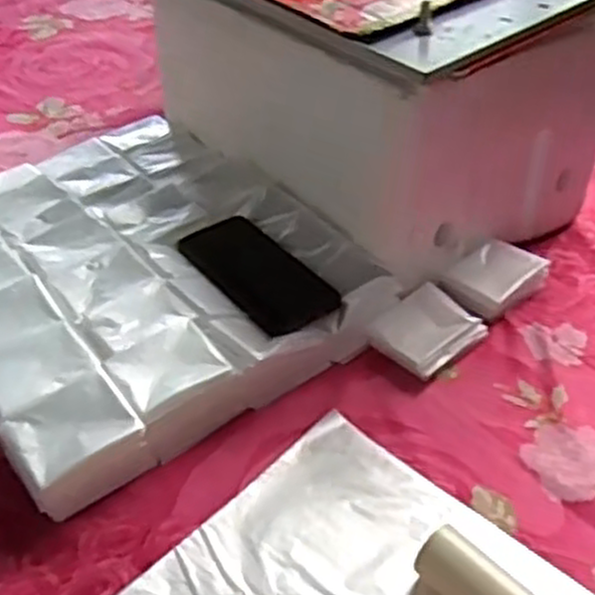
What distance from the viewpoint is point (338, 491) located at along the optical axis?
1.974 ft

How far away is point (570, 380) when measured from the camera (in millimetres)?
693

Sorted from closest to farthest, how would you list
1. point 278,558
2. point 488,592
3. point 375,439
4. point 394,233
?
point 488,592 < point 278,558 < point 375,439 < point 394,233

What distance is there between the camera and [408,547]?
56.8 cm

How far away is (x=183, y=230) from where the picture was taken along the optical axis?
2.552ft

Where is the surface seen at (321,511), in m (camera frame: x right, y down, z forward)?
(0.017, 0.156, 0.588)

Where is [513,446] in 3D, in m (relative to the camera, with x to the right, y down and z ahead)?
(0.170, 0.116, 0.640)

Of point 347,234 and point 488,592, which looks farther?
point 347,234

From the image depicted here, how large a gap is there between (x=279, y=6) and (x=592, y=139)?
1.120 ft

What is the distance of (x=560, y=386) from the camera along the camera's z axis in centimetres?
67.9

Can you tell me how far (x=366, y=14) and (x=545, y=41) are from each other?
0.151 meters

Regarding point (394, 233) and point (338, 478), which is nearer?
point (338, 478)

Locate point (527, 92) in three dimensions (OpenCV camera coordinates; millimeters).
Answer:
(205, -183, 712)

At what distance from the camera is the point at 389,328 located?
2.298ft

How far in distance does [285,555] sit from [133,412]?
5.87 inches

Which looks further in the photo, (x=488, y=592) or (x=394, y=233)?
(x=394, y=233)

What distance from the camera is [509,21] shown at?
0.661 m

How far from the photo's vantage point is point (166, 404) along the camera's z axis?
603mm

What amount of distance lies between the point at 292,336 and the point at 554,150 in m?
0.333

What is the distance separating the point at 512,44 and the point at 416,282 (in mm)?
231

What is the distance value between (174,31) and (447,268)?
0.412 meters

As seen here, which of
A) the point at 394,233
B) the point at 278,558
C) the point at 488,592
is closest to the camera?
the point at 488,592

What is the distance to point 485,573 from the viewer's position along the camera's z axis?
1.671 feet
